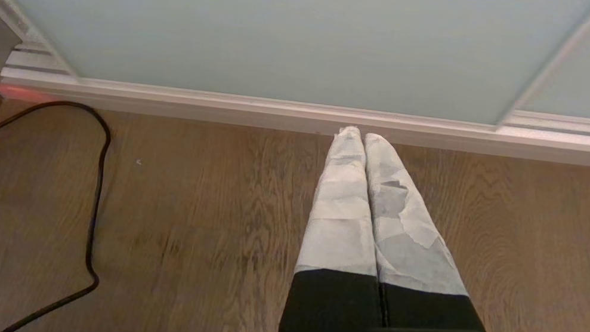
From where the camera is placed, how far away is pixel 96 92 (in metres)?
0.775

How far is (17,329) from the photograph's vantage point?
65.3cm

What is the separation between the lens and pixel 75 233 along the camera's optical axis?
71.4 centimetres

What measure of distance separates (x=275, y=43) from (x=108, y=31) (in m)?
0.267

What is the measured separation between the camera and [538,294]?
2.129 ft

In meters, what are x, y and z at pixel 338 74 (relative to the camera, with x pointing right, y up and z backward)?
(0.072, 0.151, -0.628)

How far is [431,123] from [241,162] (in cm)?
37.1

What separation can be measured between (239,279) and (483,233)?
0.454m

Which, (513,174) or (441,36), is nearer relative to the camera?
(441,36)

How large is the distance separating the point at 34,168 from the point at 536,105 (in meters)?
0.928

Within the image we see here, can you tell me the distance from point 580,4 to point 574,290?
0.504 m

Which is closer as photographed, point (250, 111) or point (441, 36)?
point (441, 36)

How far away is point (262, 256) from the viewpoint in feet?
2.242

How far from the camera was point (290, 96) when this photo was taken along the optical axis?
0.716 m

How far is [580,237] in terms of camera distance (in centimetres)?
68.9

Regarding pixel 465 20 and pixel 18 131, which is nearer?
pixel 465 20

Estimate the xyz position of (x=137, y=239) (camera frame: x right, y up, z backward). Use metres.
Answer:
(-0.281, -0.131, -0.707)

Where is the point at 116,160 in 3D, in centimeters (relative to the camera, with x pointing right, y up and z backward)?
(-34.5, 1.0, -77.0)

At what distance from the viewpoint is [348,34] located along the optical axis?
1.771 feet

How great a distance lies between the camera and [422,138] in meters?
0.741

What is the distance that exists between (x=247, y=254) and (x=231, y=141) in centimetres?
23.0
